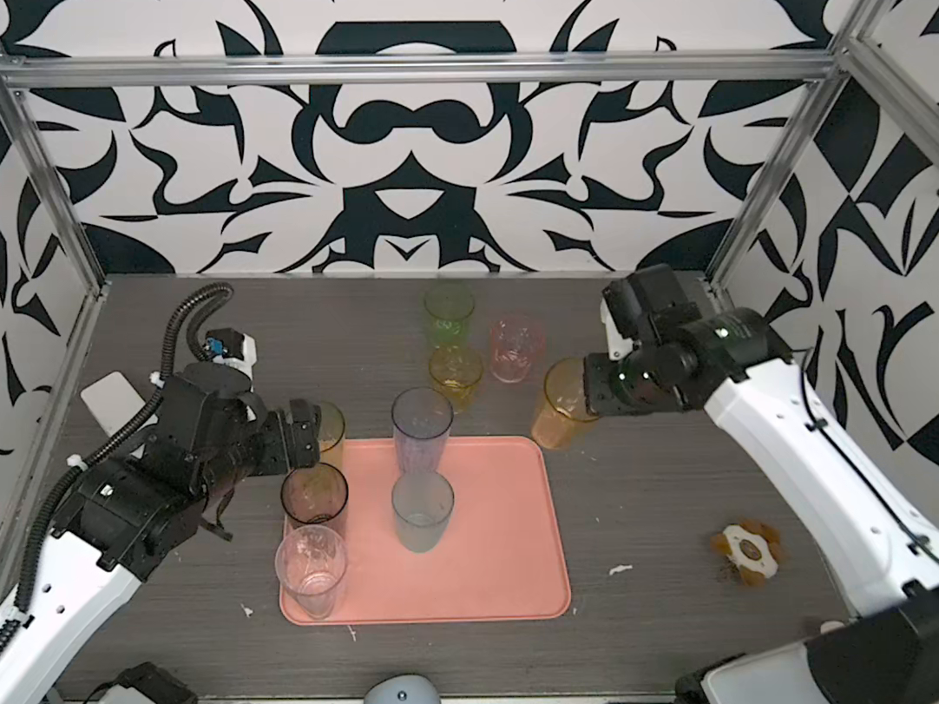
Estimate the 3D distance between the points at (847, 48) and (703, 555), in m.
0.736
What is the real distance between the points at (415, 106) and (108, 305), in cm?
67.5
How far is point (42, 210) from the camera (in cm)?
113.0
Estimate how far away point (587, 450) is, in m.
1.004
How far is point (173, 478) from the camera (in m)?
0.521
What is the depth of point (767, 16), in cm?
92.5
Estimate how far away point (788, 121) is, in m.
1.044
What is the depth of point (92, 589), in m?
0.445
